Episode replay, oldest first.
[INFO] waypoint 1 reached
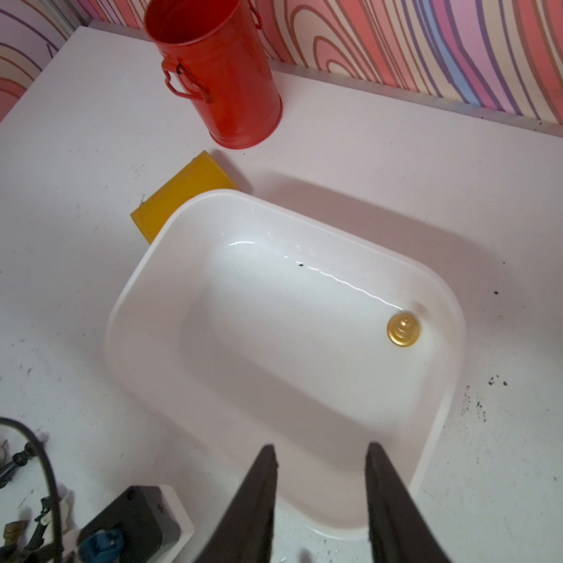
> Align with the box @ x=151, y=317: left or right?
left
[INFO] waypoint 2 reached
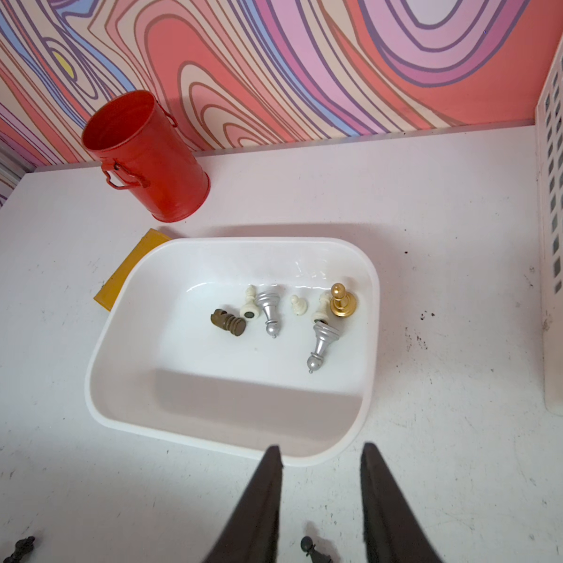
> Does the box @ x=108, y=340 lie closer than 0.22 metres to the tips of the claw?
No
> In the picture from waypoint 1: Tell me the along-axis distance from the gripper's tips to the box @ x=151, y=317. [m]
0.177
